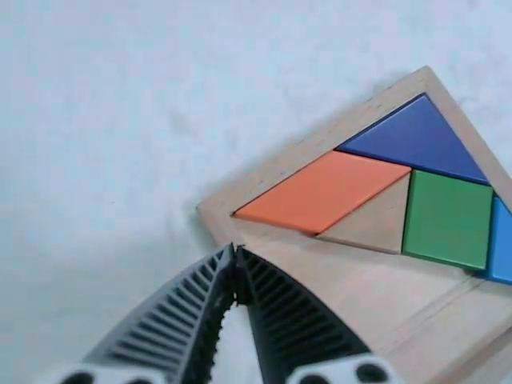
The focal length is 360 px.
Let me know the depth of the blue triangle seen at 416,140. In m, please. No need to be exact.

~0.15 m

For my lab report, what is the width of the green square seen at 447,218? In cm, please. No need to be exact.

~3 cm

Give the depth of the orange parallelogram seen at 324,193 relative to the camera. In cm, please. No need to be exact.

~14 cm

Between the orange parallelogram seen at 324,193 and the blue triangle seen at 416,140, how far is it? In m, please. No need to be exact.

~0.05 m

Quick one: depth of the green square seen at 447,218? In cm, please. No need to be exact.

~15 cm

